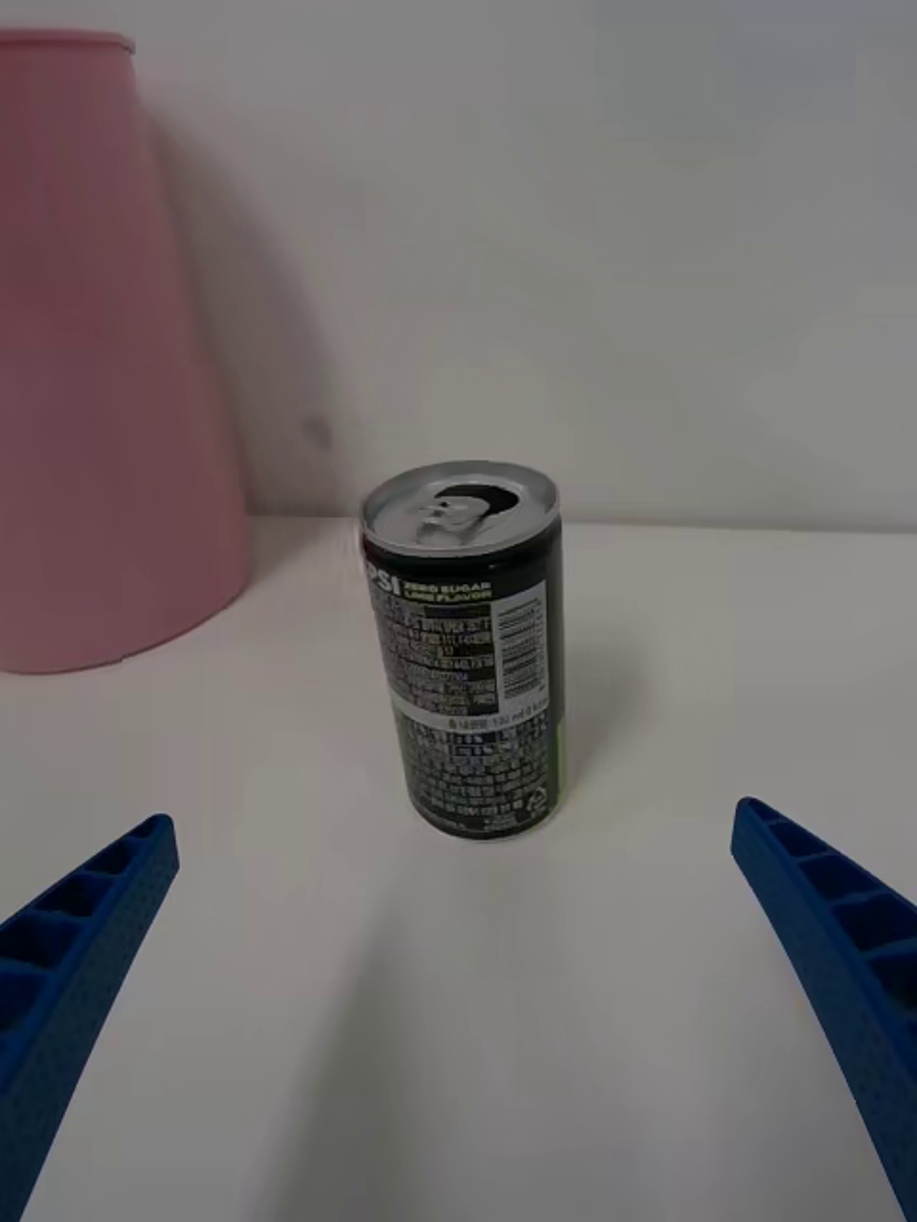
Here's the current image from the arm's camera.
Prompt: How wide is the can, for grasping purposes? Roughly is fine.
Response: 5 cm

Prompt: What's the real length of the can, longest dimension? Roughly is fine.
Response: 11 cm

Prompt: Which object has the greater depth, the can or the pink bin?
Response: the pink bin

